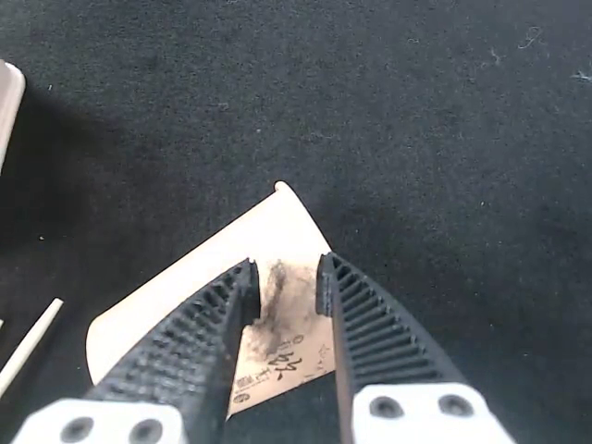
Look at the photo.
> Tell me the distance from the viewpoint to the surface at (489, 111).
0.217 metres
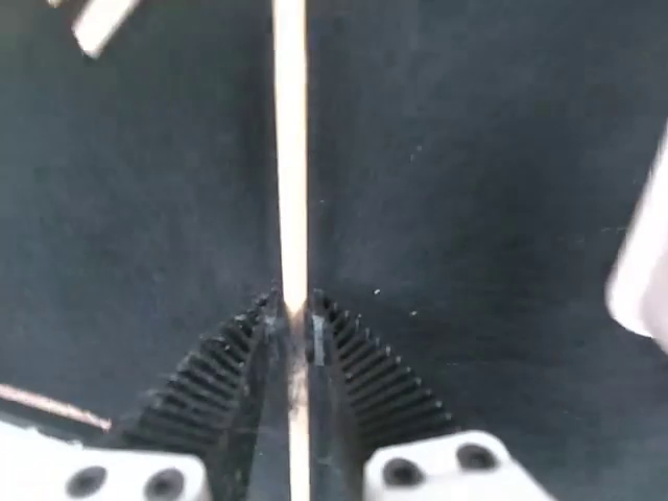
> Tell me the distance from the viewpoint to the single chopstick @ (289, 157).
0.108 metres
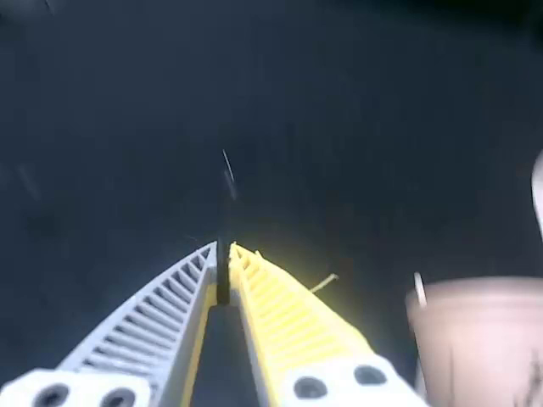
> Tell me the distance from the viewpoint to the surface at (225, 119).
0.350 metres
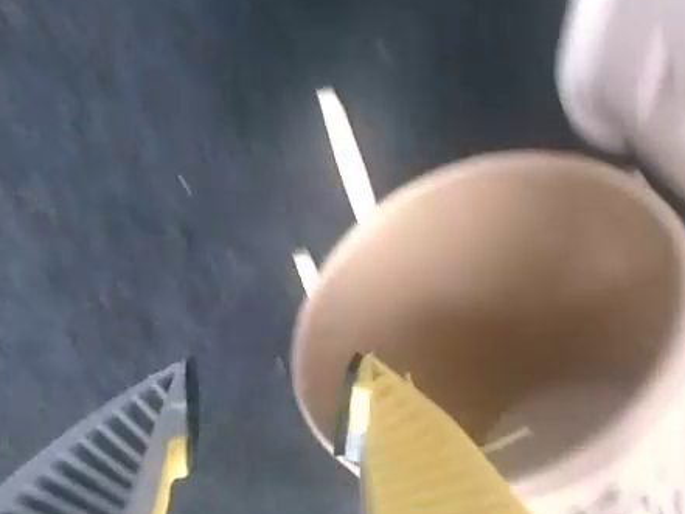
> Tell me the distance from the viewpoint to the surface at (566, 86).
0.164 metres
